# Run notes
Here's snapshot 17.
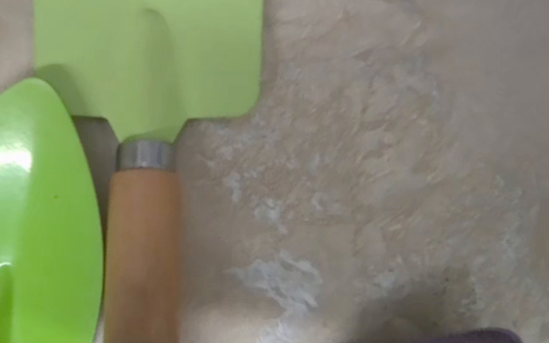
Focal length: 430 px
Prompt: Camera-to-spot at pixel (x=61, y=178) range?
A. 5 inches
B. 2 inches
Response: A

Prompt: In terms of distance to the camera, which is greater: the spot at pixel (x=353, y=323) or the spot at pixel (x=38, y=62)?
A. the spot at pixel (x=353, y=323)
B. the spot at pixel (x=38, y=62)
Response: A

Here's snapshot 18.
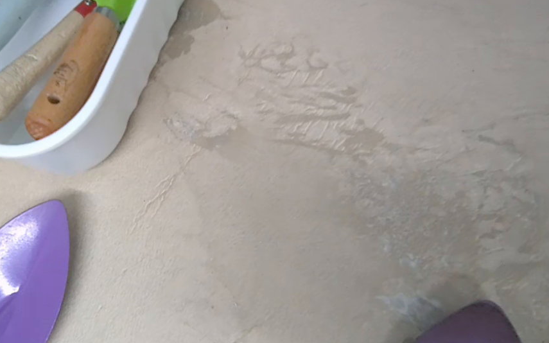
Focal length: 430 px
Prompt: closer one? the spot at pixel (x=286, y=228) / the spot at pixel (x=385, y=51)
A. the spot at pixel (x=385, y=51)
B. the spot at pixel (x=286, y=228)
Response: B

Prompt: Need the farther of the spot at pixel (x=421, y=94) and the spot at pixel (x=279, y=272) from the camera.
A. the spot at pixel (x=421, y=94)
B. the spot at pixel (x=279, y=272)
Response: A

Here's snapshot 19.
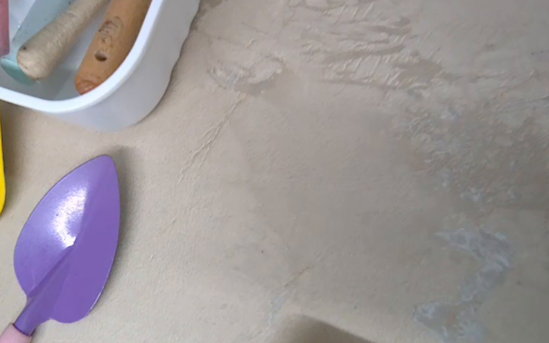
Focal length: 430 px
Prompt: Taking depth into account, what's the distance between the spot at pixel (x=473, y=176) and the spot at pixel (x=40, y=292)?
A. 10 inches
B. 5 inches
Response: A

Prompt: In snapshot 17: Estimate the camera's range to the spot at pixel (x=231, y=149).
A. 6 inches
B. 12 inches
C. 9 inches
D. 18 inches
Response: A

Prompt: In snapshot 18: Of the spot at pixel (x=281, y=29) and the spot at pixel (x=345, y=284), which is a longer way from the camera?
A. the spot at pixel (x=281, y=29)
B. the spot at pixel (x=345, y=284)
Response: A

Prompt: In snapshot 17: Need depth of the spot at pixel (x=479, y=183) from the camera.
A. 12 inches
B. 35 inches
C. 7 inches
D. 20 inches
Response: C

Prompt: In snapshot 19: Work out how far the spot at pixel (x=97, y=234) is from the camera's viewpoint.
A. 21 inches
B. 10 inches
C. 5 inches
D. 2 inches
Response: B

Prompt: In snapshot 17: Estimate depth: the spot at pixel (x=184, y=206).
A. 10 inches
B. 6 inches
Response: B

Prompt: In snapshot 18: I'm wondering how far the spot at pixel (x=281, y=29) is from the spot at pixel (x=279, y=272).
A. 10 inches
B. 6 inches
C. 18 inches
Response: B

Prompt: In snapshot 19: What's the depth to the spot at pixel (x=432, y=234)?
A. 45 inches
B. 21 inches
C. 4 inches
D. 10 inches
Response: D

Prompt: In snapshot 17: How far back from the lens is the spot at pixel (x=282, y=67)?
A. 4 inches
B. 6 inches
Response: B

